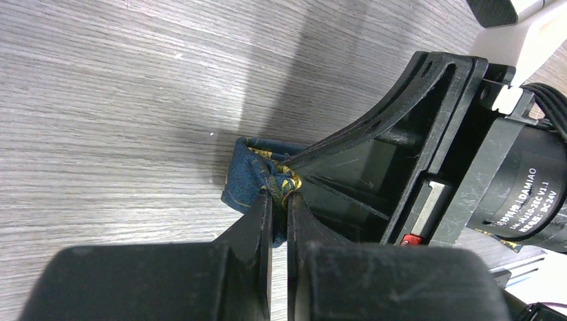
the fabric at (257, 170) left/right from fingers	0.01m to the left.
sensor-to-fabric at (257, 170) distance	0.14m.
